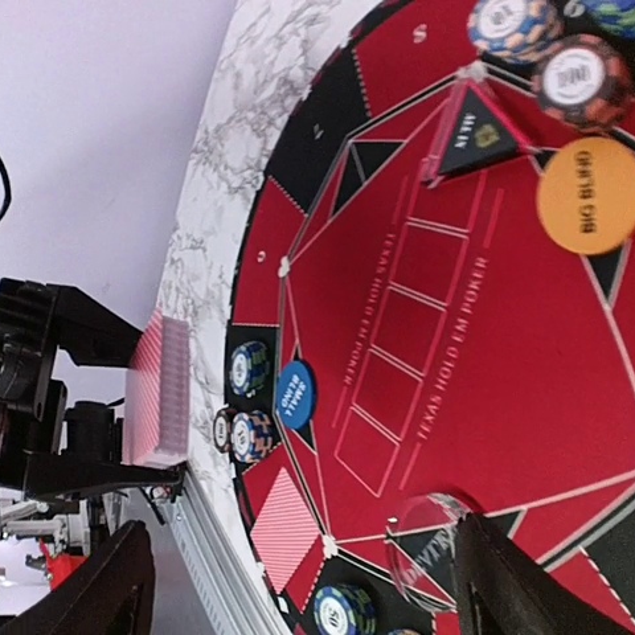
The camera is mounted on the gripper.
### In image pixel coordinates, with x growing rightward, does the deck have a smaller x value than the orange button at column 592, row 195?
yes

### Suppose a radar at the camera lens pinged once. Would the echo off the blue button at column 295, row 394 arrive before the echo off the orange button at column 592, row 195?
no

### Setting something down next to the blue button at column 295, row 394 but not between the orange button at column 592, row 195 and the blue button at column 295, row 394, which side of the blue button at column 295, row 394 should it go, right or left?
left

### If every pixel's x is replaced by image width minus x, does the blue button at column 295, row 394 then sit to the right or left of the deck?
left

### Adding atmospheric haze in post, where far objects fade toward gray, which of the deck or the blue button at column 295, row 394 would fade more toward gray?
the blue button

